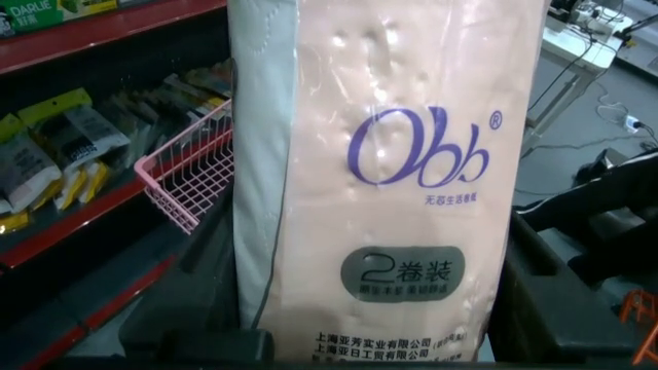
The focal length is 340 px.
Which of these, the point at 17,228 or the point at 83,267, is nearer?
the point at 17,228

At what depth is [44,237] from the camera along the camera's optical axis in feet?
2.541

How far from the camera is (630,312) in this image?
138.4cm

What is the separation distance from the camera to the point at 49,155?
78.4 centimetres

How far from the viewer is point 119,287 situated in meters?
1.111

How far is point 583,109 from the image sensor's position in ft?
7.673

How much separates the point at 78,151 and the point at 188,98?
34.7cm

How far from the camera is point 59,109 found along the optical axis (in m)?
0.847

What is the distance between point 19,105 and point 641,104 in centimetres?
360.1

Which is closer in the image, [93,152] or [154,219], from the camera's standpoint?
[93,152]

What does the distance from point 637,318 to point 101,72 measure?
83.42 inches

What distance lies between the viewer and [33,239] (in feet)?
2.508

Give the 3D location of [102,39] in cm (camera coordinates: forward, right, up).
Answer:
(58.8, -39.3, 25.6)

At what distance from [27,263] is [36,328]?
0.408m

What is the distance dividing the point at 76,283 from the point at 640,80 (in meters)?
3.929

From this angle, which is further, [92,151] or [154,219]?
[154,219]

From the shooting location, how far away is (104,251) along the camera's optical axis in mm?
1100

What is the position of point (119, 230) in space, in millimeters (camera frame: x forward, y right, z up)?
(1094, -673, -148)

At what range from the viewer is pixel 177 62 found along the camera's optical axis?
3.552 ft

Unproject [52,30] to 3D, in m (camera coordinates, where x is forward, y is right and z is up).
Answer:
(0.550, -0.448, 0.254)

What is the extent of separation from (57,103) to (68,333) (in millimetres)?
691
